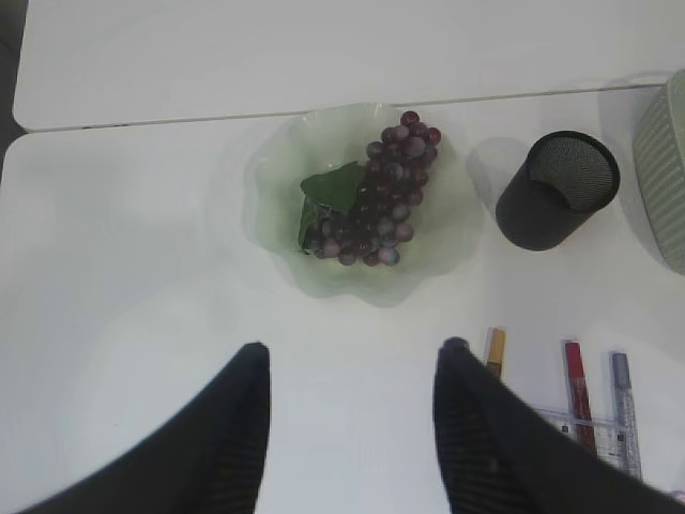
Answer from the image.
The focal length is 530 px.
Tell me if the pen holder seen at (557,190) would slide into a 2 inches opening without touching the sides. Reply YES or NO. NO
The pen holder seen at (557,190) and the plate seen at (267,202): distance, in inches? 12 inches
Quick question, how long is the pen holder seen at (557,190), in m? 0.12 meters
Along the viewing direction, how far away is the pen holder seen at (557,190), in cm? 57 centimeters
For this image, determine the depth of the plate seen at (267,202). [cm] 52 centimeters
